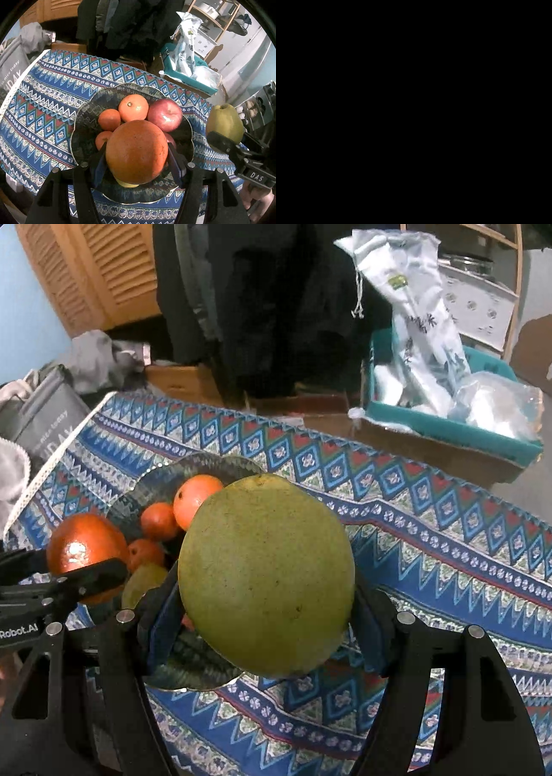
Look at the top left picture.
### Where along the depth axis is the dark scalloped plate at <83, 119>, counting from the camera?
206 millimeters.

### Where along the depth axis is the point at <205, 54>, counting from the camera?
549 millimeters.

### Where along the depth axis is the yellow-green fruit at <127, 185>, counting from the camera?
150 millimeters.

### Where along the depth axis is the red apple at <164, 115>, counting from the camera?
193 millimeters.

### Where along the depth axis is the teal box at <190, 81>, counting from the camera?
430 millimeters.

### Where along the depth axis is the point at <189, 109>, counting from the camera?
283 millimeters.

